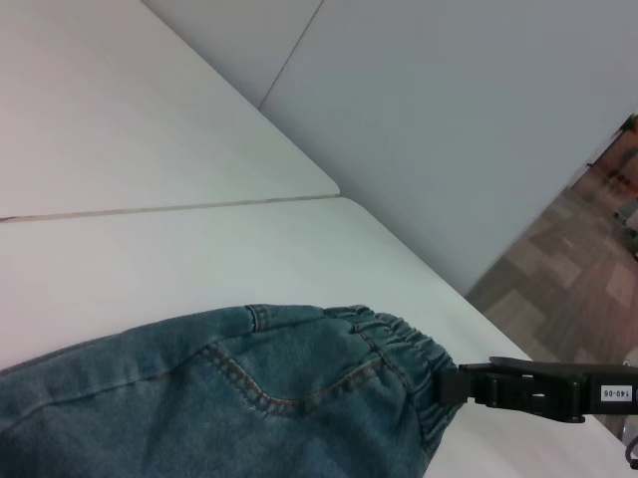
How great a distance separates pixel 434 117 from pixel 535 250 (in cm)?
301.6

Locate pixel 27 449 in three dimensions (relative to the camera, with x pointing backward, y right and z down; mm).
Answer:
(-264, -122, 89)

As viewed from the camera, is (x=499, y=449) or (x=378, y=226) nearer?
(x=499, y=449)

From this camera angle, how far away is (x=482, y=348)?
24.39 inches

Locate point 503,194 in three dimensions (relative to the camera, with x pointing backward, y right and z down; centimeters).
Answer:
(-69.0, 21.6, -5.4)

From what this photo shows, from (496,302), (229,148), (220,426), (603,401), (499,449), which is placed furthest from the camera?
(496,302)

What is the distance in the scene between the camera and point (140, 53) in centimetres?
74.2

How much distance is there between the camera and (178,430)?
0.314 meters

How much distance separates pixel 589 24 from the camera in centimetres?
62.0

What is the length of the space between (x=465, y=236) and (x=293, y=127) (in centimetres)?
26.9

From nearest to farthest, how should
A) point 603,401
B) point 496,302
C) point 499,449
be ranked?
1. point 603,401
2. point 499,449
3. point 496,302

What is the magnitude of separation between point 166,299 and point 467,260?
428 millimetres

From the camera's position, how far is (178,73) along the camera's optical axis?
0.764 metres

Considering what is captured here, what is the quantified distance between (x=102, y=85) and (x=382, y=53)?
1.071ft

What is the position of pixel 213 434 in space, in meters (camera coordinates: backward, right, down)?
(-0.322, -0.052, 0.102)

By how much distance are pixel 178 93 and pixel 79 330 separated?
1.427 feet

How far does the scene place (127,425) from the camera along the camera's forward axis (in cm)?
30.0

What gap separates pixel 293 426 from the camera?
349mm

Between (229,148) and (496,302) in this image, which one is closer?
(229,148)

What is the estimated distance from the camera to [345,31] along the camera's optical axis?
754 mm

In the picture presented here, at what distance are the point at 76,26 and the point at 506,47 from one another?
47.9 centimetres

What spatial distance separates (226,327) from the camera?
0.354 m
